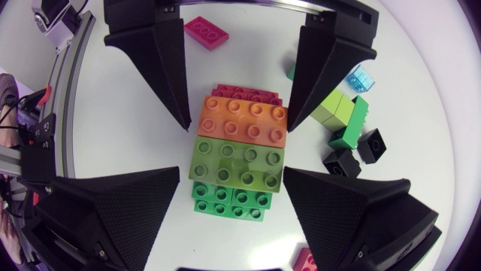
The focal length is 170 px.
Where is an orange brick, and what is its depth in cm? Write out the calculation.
Position in the image: (239, 120)
Opposite edges: (200, 114), (286, 128)
Span in the image = sqrt((286 - 200)^2 + (128 - 114)^2) = 87 px
Real span ≈ 6.0 cm
Distance = focal length * real span / span in the image = 170 * 6.0 / 87 = 11.7 cm
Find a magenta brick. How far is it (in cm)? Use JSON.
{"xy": [203, 30], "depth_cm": 20.4}
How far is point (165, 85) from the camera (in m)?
0.09
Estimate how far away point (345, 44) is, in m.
0.06
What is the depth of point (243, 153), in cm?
11.1
